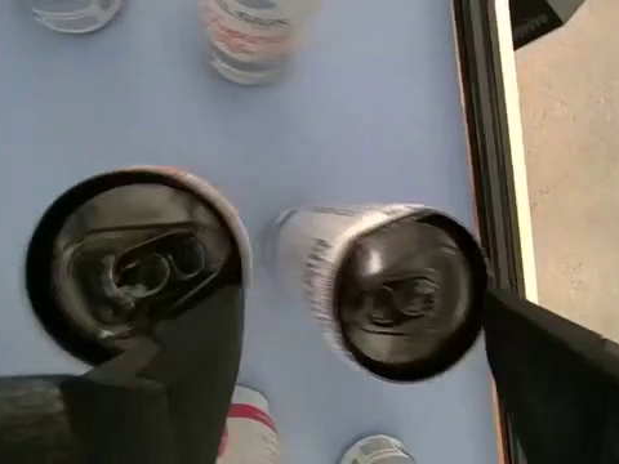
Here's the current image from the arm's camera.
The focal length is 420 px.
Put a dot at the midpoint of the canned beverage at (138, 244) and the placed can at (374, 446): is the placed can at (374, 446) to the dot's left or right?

right

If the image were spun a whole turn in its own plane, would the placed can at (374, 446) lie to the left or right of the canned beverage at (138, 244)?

right

